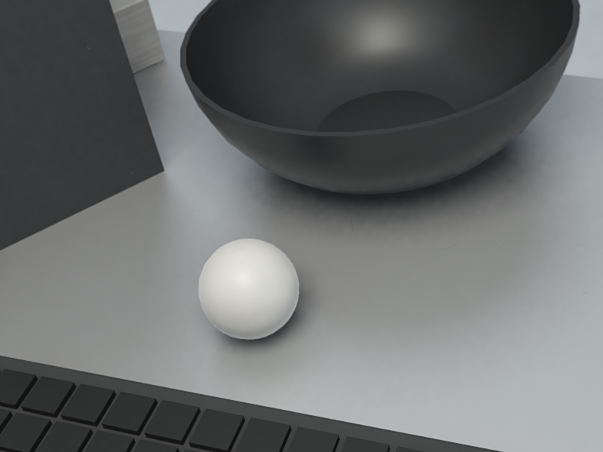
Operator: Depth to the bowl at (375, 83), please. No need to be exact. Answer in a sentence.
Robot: Its depth is about 53 cm.
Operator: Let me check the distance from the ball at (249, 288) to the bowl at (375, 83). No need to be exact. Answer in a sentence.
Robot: I get 20 cm.
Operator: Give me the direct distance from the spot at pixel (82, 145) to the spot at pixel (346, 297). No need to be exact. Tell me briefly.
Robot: Around 16 cm, point to point.
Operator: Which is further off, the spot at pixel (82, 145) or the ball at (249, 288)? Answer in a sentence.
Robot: That's the spot at pixel (82, 145).
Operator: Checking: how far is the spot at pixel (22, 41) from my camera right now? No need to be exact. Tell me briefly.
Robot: 43 cm from the camera.
